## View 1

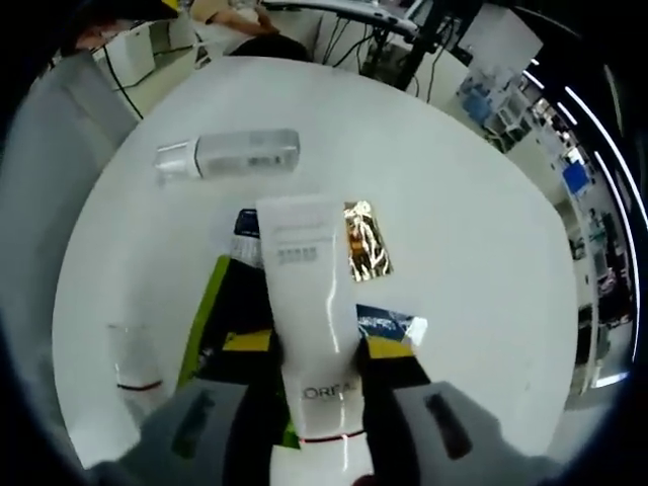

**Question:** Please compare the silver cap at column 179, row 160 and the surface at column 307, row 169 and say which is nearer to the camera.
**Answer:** The silver cap at column 179, row 160.

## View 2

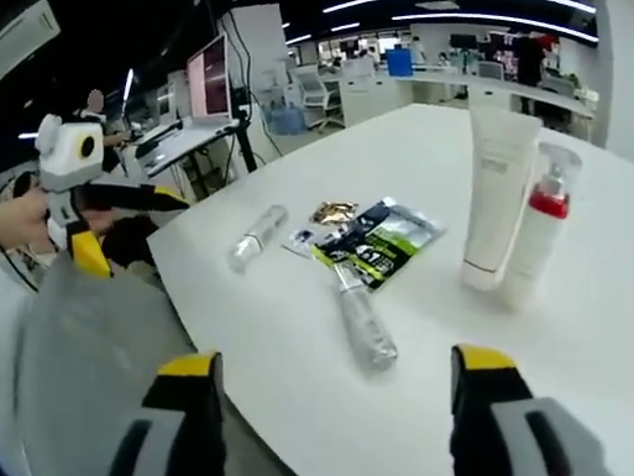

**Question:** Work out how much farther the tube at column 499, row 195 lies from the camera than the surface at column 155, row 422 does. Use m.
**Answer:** Approx. 0.121 m.

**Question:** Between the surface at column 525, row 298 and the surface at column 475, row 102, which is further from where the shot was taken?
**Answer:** The surface at column 475, row 102.

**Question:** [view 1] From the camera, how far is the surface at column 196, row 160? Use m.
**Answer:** Approx. 0.132 m.

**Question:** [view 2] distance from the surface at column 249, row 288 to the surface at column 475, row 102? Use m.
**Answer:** Approx. 2.391 m.

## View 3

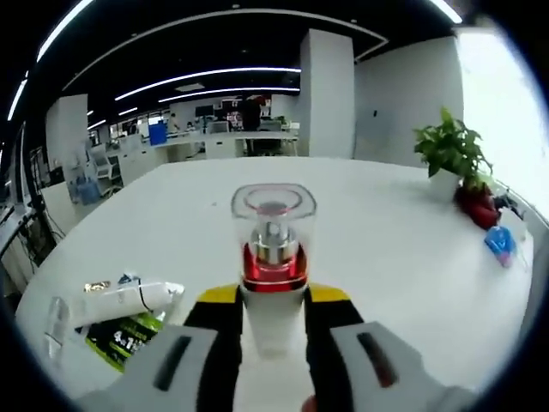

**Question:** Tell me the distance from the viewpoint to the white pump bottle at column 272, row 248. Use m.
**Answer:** Approx. 0.088 m.

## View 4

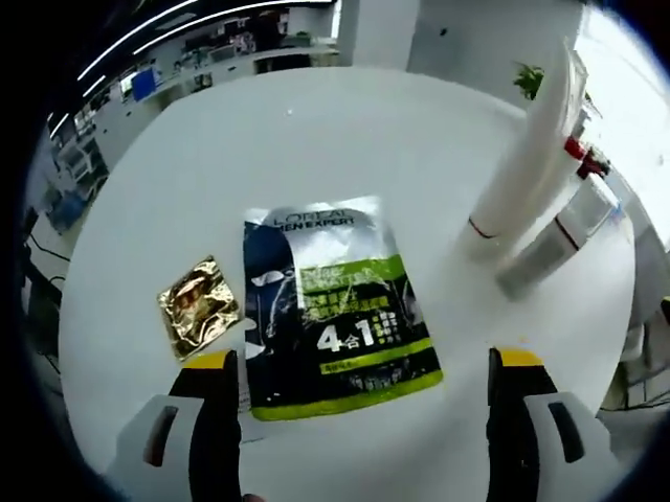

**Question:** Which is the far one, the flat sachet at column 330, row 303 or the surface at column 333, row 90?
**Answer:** The surface at column 333, row 90.

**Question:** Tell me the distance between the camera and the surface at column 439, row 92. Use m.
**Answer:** Approx. 0.543 m.

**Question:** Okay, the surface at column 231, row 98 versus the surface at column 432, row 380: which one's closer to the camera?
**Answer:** The surface at column 432, row 380.

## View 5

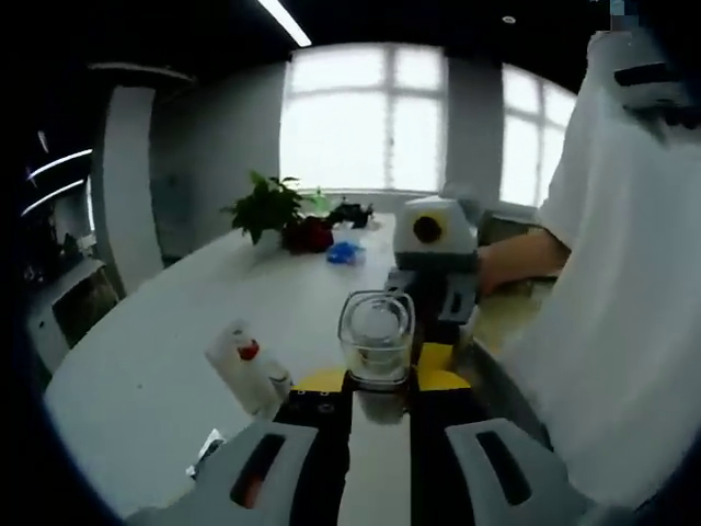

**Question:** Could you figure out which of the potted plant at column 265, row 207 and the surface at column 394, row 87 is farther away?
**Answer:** The surface at column 394, row 87.

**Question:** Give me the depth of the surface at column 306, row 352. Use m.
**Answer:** Approx. 0.479 m.

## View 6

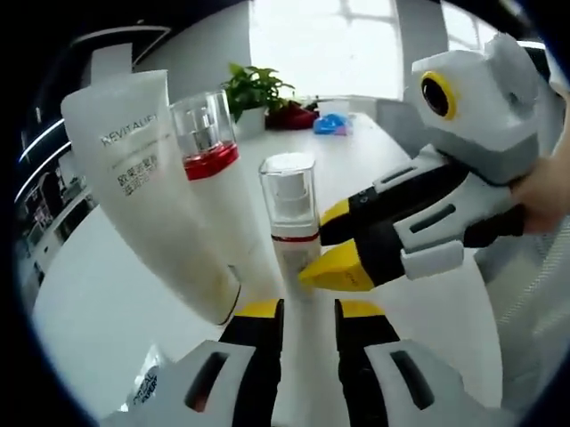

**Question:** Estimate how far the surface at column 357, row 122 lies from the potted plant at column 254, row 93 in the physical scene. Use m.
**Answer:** Approx. 0.594 m.

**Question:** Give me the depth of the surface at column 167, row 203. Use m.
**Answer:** Approx. 0.068 m.

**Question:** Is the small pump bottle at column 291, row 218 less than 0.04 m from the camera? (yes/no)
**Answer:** No.

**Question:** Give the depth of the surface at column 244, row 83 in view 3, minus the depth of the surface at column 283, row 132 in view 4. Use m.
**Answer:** 4.488 m.

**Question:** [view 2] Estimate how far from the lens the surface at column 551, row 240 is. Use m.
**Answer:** Approx. 0.147 m.

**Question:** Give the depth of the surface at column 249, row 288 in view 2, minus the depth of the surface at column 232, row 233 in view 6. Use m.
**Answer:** 0.201 m.

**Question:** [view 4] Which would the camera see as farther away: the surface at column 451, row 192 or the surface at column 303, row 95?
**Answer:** The surface at column 303, row 95.

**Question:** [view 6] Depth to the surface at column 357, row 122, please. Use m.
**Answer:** Approx. 0.927 m.

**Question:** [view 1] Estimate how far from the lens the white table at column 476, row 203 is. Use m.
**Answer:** Approx. 0.220 m.

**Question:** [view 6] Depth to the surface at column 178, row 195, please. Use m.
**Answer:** Approx. 0.075 m.

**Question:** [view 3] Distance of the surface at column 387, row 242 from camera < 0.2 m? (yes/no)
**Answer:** No.

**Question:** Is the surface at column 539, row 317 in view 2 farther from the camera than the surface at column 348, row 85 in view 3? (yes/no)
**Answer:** No.

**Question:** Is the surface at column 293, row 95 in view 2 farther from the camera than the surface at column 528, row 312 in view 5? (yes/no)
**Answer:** Yes.

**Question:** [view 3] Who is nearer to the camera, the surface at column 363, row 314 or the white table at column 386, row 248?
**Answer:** The surface at column 363, row 314.

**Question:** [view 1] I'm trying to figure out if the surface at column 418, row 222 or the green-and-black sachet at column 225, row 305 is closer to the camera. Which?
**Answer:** The green-and-black sachet at column 225, row 305.

